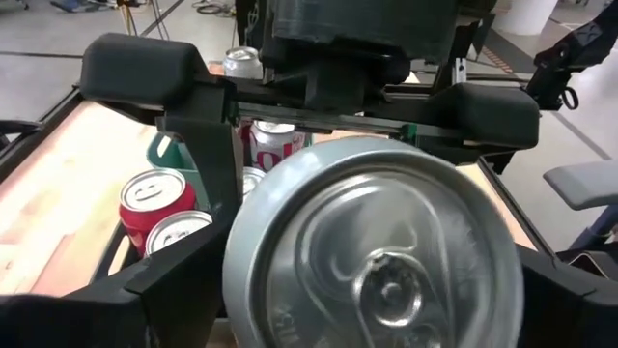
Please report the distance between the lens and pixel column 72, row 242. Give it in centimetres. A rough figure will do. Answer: Close to 37 cm.
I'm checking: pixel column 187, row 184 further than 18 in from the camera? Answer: nope
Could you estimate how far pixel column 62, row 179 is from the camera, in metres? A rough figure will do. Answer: Looks like 0.44 m.
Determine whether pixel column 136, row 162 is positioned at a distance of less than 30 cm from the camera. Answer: nope
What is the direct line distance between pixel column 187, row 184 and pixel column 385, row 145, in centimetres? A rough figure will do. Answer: ~26 cm
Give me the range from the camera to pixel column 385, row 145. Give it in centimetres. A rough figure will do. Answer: The camera is 6 cm from pixel column 385, row 145.
